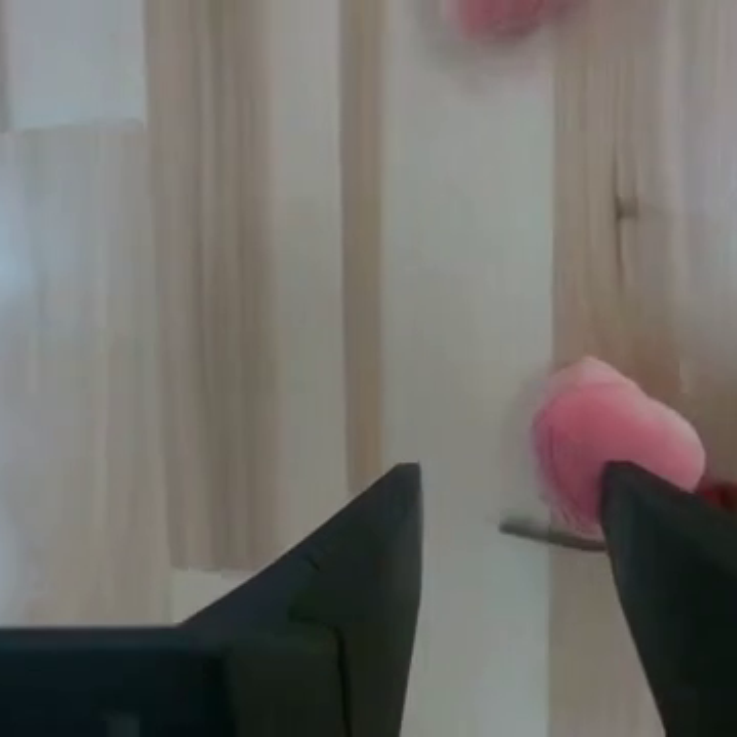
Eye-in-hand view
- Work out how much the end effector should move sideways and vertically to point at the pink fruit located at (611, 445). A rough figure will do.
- 17 mm right, 3 mm up
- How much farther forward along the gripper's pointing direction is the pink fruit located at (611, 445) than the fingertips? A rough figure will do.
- 9 mm
